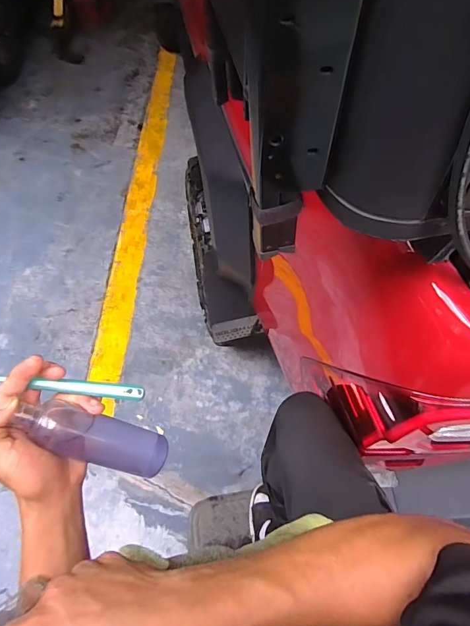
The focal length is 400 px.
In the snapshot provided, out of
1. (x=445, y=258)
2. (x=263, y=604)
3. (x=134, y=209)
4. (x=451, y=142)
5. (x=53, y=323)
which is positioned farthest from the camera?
(x=134, y=209)

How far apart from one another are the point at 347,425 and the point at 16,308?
6.603ft

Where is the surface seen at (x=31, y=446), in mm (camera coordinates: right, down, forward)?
(-172, 113, 344)

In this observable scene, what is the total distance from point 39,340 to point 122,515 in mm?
980

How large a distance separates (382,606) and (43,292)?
2.33 metres

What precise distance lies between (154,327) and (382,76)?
1.87 metres

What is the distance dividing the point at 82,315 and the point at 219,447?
1.02 m

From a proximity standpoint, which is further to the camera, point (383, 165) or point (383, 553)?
point (383, 165)

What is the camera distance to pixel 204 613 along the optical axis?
26.3cm

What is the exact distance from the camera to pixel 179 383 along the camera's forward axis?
1.90m

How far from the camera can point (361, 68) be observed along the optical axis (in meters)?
0.34

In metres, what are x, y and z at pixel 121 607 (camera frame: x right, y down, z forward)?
(-0.073, 0.191, 0.260)

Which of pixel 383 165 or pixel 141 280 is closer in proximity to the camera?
pixel 383 165

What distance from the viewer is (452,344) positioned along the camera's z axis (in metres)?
0.51

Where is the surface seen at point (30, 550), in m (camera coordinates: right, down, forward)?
(-0.174, 0.203, 0.346)

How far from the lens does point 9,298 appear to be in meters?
2.25

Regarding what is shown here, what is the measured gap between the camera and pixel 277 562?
11.51 inches

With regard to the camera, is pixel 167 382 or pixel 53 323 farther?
pixel 53 323

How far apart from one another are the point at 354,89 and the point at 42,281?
2260mm

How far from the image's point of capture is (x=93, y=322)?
2.13 metres

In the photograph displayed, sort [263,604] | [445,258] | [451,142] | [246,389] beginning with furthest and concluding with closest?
[246,389], [445,258], [451,142], [263,604]

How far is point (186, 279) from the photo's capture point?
2.23m

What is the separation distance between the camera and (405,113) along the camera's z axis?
33.3 centimetres
